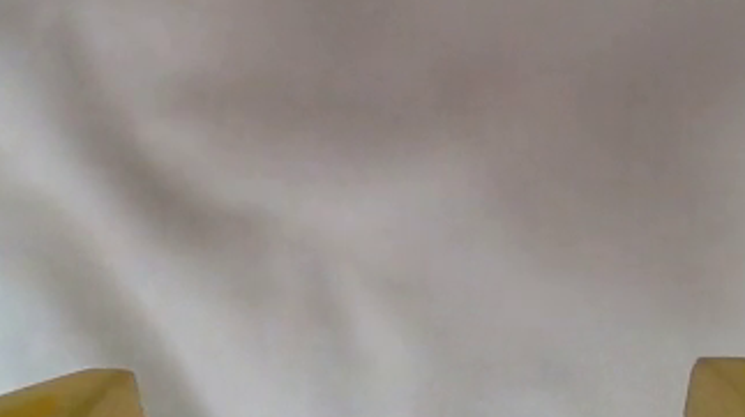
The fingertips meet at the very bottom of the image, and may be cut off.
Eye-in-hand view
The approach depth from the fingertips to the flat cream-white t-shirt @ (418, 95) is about 7.1 cm.
